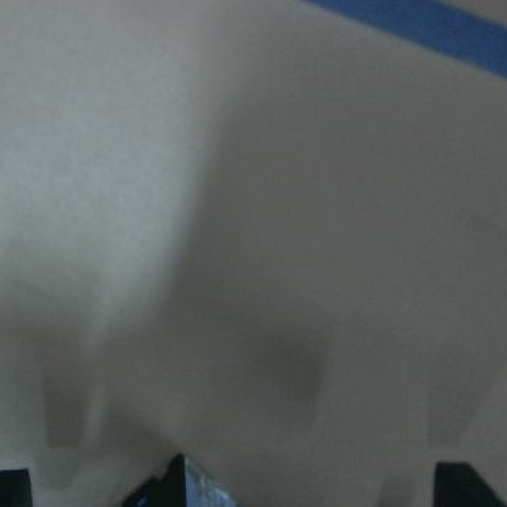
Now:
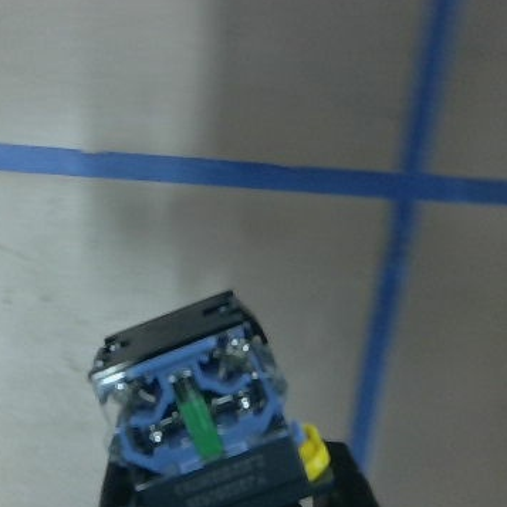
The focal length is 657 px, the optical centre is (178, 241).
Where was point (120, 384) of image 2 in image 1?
moved
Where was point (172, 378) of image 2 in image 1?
moved
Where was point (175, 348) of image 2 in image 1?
moved
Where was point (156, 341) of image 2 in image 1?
moved
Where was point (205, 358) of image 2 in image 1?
moved
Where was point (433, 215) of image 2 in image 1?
out of view
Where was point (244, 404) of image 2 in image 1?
moved
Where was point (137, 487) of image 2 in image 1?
on the gripper
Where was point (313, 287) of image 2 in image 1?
out of view
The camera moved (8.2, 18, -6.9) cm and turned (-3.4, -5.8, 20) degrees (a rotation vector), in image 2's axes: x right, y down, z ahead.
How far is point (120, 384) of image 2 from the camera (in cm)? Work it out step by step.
In image 1: it moved, so can't triangulate
Depth by eye ≈ 13.6 cm
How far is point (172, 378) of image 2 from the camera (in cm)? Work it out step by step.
In image 1: it moved, so can't triangulate
Depth by eye ≈ 13.3 cm
